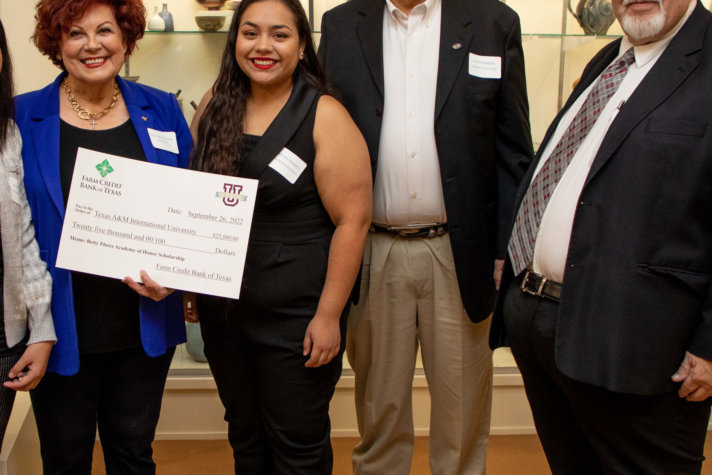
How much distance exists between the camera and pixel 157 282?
206cm

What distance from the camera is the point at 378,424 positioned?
2679 millimetres

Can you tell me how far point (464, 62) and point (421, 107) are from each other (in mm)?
181

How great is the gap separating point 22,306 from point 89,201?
316mm

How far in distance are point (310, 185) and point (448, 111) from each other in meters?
0.52

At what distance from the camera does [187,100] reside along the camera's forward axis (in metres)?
3.69

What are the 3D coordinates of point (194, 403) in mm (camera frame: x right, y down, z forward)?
(-775, 797, 3781)

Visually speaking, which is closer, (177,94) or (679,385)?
(679,385)

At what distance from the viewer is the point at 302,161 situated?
7.04 ft

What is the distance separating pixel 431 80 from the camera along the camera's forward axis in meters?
2.49

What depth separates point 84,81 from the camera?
2.04m

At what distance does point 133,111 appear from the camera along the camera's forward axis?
2.12m

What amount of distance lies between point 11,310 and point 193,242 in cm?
49

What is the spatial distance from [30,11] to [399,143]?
8.00 ft

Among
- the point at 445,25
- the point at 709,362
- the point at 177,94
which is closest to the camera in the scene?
the point at 709,362

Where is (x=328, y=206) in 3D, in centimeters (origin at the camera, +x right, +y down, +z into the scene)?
(-8, -9, 221)

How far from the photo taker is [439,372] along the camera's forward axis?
8.58ft

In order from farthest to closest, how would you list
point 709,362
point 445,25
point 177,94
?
point 177,94 → point 445,25 → point 709,362

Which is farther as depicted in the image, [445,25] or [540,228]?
[445,25]

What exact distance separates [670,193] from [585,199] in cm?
18

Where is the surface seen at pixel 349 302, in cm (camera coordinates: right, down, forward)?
(-2, 19, 238)

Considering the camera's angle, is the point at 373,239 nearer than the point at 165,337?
No

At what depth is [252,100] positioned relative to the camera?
224 centimetres
